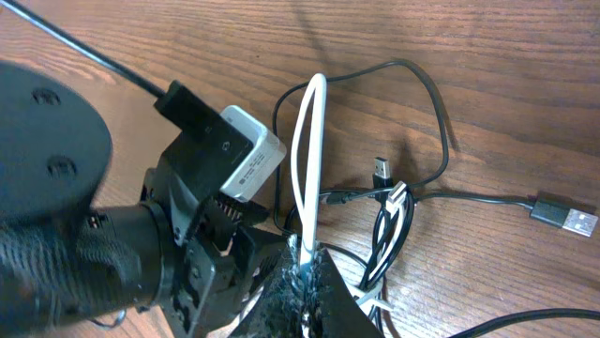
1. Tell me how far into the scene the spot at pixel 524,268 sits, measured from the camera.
184 mm
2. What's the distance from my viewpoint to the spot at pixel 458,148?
212 mm
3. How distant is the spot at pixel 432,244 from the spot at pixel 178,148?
176 mm
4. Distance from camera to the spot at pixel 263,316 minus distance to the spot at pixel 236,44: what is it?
-266 mm
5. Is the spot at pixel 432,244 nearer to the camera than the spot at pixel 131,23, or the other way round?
the spot at pixel 432,244
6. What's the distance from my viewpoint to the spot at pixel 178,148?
168 mm
